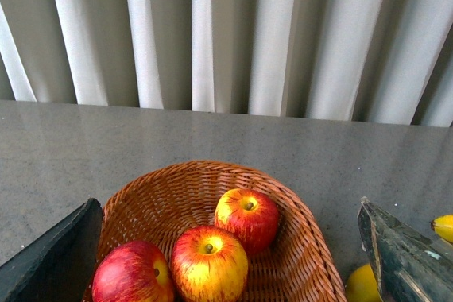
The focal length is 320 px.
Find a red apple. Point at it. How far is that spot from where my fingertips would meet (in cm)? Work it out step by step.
Where the fingertips would meet: pixel (226, 210), depth ≈ 10.2 cm
Red apple: pixel (247, 212), depth ≈ 33.5 cm
Forward = object depth - fingertip depth = 33.5 - 10.2 = 23.3 cm
Right of the fingertips ≈ 4.3 cm
Down from the fingertips ≈ 5.1 cm
Straight-line distance = √(forward² + right² + down²) = √(23.3² + 4.3² + 5.1²) = 24.2 cm
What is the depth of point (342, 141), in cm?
60.7
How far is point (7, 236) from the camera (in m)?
0.408
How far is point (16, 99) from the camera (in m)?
0.778
